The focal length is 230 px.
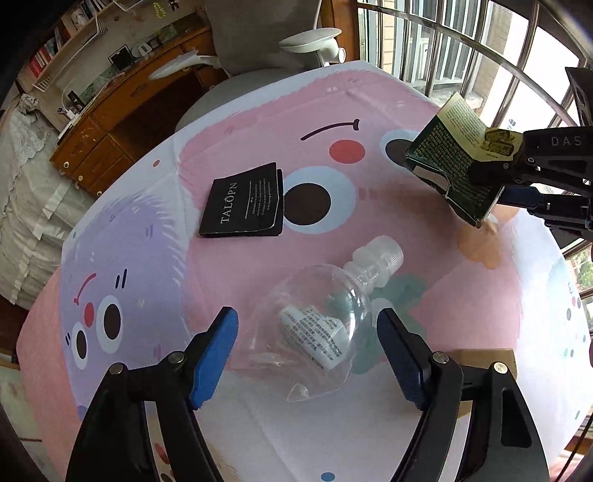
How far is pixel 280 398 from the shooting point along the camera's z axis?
0.447 feet

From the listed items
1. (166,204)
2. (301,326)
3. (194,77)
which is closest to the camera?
(301,326)

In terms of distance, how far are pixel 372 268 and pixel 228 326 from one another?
0.305 feet

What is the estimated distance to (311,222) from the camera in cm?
17.8

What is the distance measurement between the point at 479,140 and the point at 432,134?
0.046 metres

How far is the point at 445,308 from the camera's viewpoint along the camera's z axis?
0.139 meters

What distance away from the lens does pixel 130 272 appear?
0.195 m

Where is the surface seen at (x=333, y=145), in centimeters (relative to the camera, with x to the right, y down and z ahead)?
(2.8, -10.6, 20.4)

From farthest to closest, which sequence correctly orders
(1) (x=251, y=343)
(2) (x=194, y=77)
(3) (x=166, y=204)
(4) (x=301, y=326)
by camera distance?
(2) (x=194, y=77) → (3) (x=166, y=204) → (1) (x=251, y=343) → (4) (x=301, y=326)

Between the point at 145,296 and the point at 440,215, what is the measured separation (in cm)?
28.1

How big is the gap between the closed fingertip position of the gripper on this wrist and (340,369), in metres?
0.048

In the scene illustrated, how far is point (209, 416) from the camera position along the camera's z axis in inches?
5.36

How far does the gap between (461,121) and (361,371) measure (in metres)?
0.213

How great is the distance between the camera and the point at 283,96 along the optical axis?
0.252 metres

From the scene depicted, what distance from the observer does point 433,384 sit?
0.203 ft

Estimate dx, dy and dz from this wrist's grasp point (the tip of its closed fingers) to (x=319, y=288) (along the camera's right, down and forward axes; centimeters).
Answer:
(1.0, -1.2, 1.7)

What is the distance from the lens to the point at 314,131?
0.216m

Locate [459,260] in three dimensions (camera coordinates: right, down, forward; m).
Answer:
(0.121, 0.005, 0.148)

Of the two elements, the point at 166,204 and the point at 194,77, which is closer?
the point at 166,204

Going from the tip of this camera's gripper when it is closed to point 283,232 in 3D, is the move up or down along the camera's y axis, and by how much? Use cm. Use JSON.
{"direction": "up", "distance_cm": 5.1}

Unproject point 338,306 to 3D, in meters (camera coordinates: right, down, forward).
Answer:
(0.020, 0.032, 0.136)

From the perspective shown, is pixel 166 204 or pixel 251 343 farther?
pixel 166 204

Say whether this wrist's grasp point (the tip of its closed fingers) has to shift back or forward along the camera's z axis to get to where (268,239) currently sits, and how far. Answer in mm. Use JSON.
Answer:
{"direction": "forward", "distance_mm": 49}

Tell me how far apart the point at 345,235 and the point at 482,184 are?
0.112m

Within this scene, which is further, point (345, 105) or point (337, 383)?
point (345, 105)

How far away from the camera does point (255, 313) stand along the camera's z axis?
0.526 feet

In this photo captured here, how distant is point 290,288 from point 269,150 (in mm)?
144
